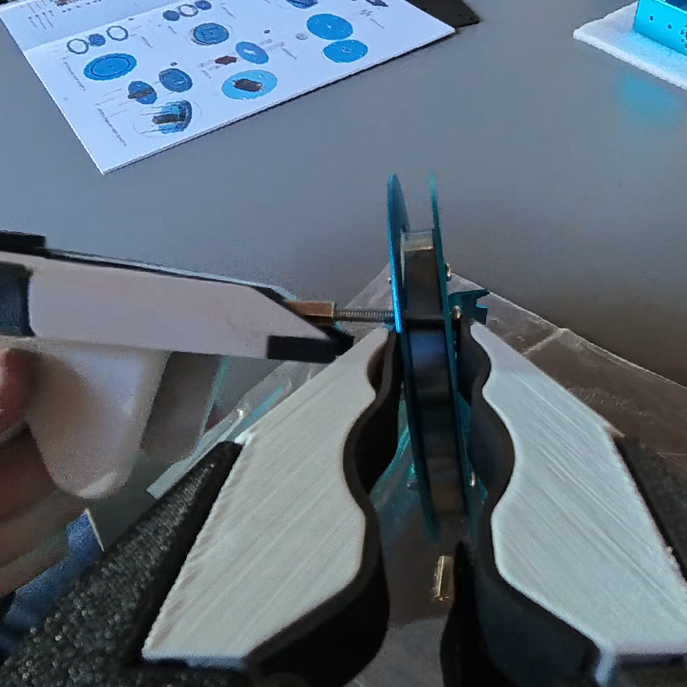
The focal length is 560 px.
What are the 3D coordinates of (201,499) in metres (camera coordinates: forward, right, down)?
(0.086, -0.020, 0.024)

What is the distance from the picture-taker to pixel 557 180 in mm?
332

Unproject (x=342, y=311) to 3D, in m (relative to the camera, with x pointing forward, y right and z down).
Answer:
(0.145, 0.002, -0.007)

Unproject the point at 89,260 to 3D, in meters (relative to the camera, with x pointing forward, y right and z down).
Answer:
(0.179, -0.069, -0.022)

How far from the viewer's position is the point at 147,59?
49.1 cm

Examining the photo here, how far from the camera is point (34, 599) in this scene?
15.28 inches

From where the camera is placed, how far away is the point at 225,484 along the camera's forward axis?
0.088 meters

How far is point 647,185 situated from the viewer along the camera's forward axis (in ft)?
1.037

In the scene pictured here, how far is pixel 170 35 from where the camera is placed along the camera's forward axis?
0.511 m

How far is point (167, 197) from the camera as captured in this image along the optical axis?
1.247 feet

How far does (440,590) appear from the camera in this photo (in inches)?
7.70

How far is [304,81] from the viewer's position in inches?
17.44
